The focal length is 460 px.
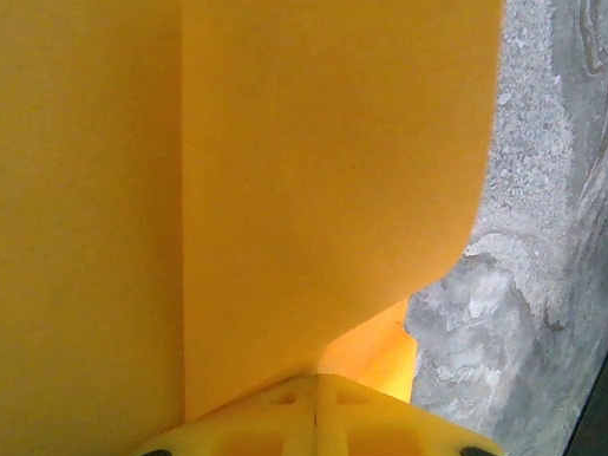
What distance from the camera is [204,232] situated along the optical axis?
6.3 cm

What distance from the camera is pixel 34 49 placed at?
0.047m

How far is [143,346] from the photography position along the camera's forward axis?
0.213 ft

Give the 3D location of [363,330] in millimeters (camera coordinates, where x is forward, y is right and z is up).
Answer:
(96, 12, -21)

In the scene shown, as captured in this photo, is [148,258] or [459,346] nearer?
[148,258]

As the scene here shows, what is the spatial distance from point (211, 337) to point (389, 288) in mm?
32

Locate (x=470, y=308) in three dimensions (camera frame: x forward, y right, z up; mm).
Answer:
(135, 49, -24)

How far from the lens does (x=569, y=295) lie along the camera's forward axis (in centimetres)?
20.0

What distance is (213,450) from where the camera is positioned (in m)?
0.066

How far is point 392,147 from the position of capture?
7.0 centimetres

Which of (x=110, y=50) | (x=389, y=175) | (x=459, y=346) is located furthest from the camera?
(x=459, y=346)

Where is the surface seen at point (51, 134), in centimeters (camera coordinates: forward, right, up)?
(5.0, -2.7, 1.0)

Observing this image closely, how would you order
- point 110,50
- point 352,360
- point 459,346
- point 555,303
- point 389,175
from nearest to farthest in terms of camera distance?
point 110,50 < point 389,175 < point 352,360 < point 459,346 < point 555,303

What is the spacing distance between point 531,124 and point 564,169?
0.036 metres

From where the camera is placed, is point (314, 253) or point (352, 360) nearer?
point (314, 253)

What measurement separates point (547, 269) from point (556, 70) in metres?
0.075

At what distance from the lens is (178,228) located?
6.3cm

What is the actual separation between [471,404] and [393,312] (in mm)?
76

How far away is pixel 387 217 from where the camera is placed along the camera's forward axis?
0.247 ft

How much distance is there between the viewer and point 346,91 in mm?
62

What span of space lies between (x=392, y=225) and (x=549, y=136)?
8.9 cm

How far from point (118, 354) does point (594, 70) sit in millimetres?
159

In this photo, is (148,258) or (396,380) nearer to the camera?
(148,258)
